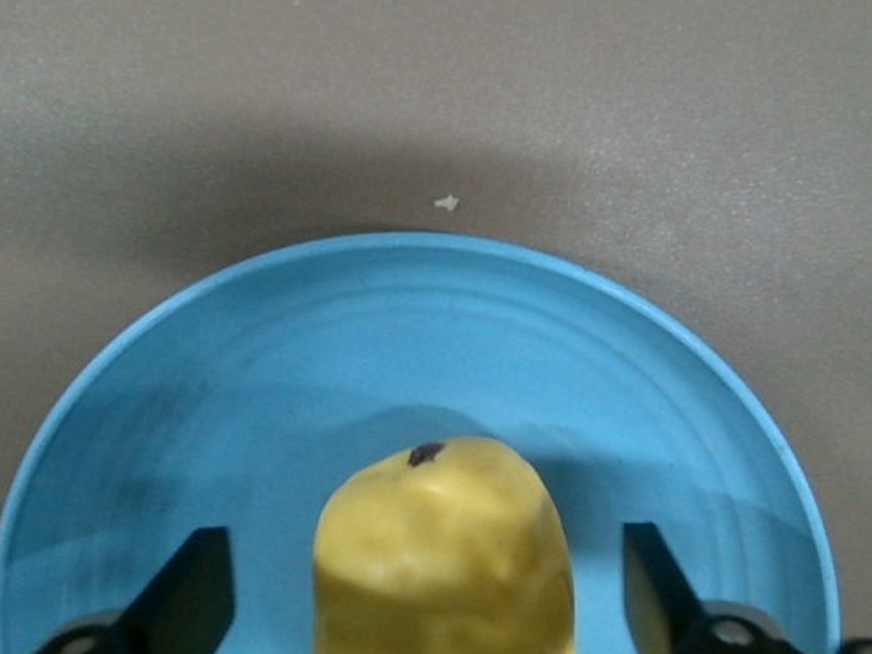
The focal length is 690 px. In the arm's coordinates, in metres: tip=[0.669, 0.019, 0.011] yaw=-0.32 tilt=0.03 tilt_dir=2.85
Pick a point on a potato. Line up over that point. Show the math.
Potato: at (443, 580)
Where the gripper would land: (427, 541)
Offset right in the picture ≈ 0.006 m
Offset up in the picture ≈ 0.009 m, after correcting for the viewing angle (in raw pixels, the point is below the landing spot)
Picture right, in the arm's axes = (cos(yaw), sin(yaw)) = (cos(-0.32), sin(-0.32)) = (0.949, -0.315)
Picture up, in the arm's axes = (-sin(yaw), cos(yaw)) = (0.315, 0.949)
Move = offset right × picture right + offset up × picture up = 0.006 × (0.949, -0.315) + 0.009 × (0.315, 0.949) = (0.009, 0.007) m
Target = tip + move = (0.669, 0.019) + (0.009, 0.007) = (0.678, 0.026) m
Length of the move = √(0.009² + 0.007²) = 0.011 m
Lined up before moving (within 0.02 m)? 0.011 < 0.02, so yes
